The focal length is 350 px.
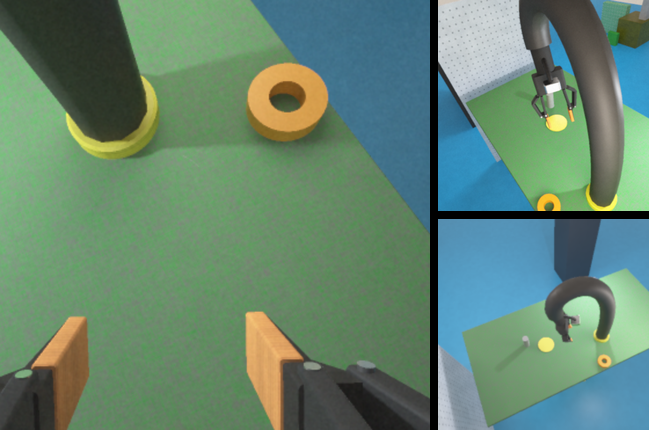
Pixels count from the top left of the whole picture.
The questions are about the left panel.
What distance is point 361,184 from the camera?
326 millimetres

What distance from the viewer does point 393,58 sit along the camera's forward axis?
139.0cm

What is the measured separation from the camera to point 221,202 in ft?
1.051

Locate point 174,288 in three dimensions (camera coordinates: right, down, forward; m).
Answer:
(-0.036, 0.063, 0.300)

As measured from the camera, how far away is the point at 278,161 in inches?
13.01

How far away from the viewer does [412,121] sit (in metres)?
1.326

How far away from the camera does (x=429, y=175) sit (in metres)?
1.276

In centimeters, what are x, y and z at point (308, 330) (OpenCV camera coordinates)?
(7.3, 9.3, 29.4)

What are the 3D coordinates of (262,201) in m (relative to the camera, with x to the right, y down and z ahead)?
(0.041, -0.012, 0.321)

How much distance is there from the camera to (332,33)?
55.87 inches

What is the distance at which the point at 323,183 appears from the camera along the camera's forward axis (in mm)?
326

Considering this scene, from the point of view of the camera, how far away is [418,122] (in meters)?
1.325
